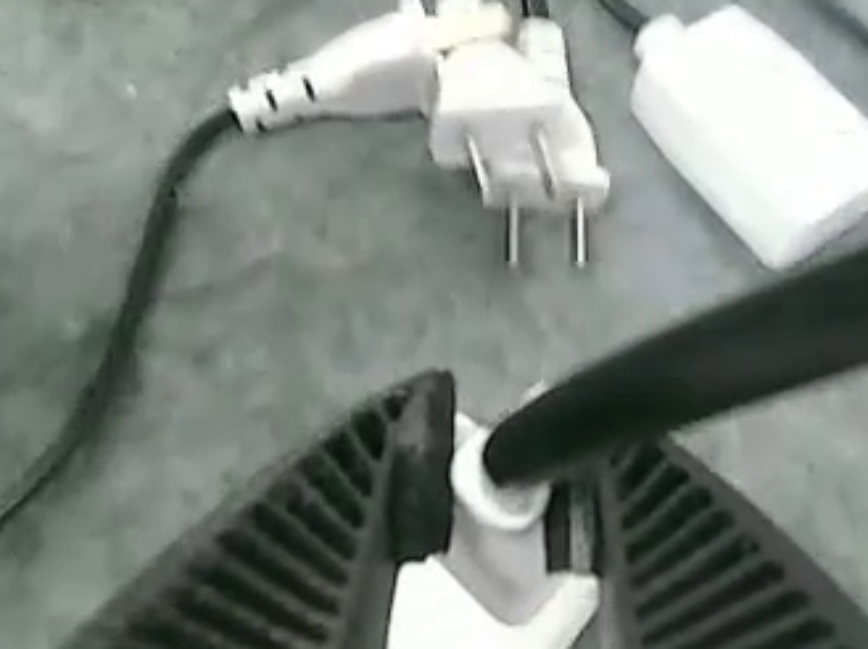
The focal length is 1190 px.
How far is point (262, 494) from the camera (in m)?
0.102
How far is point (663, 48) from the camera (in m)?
0.238
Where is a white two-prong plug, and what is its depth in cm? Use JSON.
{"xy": [513, 125], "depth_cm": 21.3}
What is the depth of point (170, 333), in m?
0.202
